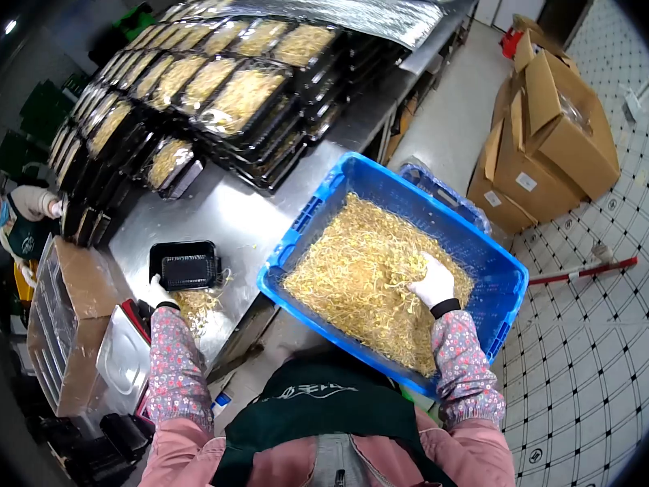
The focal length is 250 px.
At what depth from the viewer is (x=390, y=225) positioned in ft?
2.338

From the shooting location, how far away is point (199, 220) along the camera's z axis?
0.667m

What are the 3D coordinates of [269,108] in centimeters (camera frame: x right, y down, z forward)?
(-10.2, -25.3, 41.3)

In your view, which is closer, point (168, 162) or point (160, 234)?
point (168, 162)

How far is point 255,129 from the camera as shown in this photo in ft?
1.362

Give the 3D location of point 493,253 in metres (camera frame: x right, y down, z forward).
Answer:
(0.441, 0.026, 0.545)

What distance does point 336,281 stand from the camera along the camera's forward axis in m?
0.631

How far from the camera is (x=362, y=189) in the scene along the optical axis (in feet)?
2.375

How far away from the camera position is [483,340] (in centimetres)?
51.5

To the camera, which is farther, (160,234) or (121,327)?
(160,234)

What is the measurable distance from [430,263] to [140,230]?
884 mm

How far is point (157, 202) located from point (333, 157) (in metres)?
0.603

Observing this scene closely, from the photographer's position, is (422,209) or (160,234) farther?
(160,234)

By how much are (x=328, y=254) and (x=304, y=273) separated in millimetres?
81

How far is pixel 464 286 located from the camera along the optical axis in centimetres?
74.5

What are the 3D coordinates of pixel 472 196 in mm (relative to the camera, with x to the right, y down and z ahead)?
(962, -299, 1391)

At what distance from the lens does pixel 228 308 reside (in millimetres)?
606

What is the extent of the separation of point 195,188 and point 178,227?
5.26 inches

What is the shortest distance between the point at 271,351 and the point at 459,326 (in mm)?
1217

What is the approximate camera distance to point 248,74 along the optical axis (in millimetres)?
373

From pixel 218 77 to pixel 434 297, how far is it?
643mm
